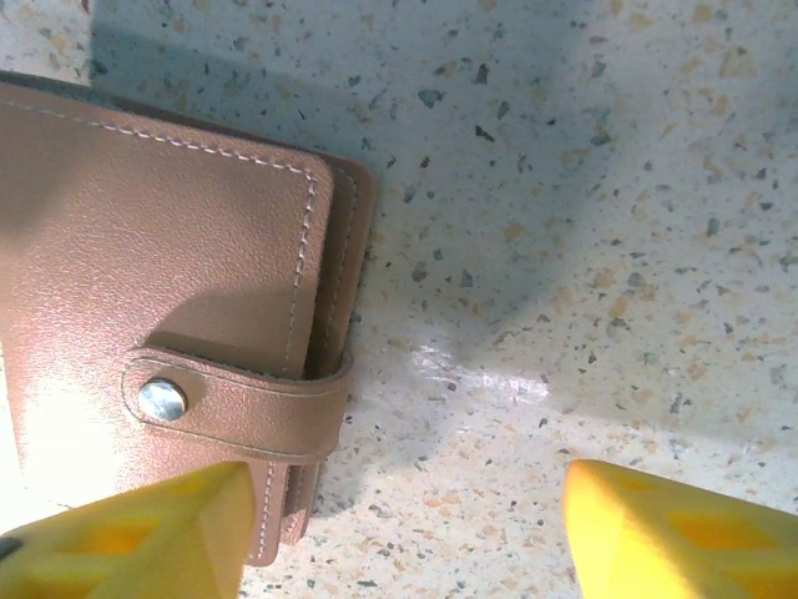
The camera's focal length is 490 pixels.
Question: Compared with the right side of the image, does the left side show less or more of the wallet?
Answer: more

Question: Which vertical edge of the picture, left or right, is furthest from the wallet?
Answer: right

